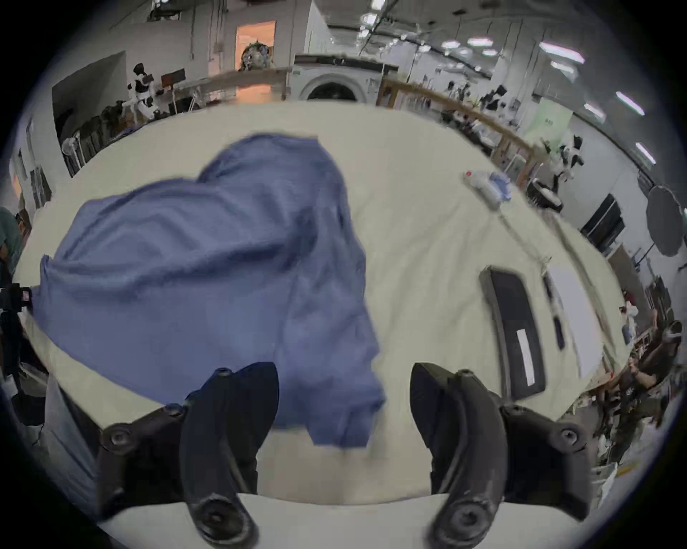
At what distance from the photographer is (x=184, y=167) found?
281mm

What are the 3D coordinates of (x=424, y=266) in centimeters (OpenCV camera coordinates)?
(8.9, -0.9, 21.2)

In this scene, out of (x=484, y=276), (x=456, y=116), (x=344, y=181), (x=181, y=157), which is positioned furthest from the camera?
(x=456, y=116)

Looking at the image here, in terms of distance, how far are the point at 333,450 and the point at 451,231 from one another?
28.5 cm

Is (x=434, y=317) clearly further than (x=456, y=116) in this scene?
No

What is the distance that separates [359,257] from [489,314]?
0.160m

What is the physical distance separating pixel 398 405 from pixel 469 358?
84mm

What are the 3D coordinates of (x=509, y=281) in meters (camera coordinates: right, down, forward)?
(0.220, 0.009, 0.211)

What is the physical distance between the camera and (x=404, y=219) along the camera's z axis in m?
0.253

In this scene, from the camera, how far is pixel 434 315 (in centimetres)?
18.1

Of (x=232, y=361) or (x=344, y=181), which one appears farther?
(x=344, y=181)

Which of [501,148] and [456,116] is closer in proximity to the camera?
[501,148]

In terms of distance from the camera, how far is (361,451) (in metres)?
0.112

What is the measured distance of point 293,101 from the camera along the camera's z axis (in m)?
0.677

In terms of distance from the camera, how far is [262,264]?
0.595 feet

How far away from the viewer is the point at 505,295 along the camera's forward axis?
0.645 ft

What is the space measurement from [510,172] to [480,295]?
4484 millimetres

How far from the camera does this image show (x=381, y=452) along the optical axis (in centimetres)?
11.3

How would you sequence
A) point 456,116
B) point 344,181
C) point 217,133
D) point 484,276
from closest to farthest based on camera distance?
1. point 484,276
2. point 344,181
3. point 217,133
4. point 456,116

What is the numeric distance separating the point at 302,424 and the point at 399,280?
155 mm

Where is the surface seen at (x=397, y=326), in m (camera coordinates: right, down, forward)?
(0.047, 0.046, 0.171)

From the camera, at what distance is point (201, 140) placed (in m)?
0.358

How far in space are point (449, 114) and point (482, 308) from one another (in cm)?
681.4
